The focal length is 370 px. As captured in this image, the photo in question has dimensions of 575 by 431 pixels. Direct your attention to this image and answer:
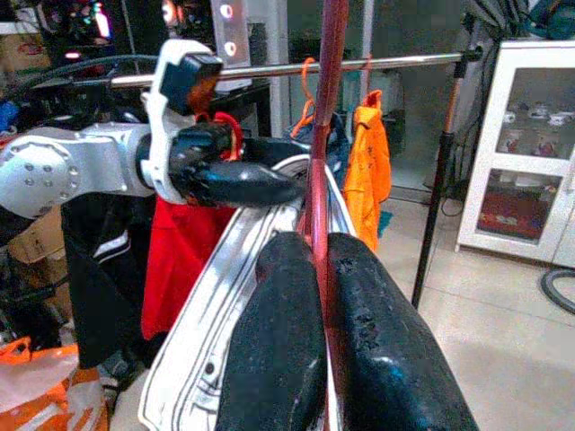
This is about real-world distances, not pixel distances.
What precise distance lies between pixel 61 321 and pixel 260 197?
1181 millimetres

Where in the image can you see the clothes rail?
[296, 67]

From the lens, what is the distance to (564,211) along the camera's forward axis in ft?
4.060

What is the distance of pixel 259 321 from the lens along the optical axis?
0.065 metres

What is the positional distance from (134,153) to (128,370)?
3.211 ft

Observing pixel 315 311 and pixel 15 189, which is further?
pixel 15 189

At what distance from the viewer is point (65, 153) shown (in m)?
0.273

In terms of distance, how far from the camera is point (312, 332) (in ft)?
0.199

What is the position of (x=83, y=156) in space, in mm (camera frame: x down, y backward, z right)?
(-40, -278, -156)

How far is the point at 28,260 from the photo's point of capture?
0.982 meters

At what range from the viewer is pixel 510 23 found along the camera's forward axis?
1.298 metres

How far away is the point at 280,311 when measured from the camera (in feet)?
0.210

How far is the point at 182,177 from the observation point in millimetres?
271

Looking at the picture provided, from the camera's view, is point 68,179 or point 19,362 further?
point 19,362

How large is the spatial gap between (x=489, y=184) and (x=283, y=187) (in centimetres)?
136.7

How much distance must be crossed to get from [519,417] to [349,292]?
1.127 meters

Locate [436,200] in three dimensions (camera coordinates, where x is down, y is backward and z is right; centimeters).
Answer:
(-2.2, -93.2, 38.5)

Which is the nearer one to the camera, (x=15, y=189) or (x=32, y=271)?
(x=15, y=189)
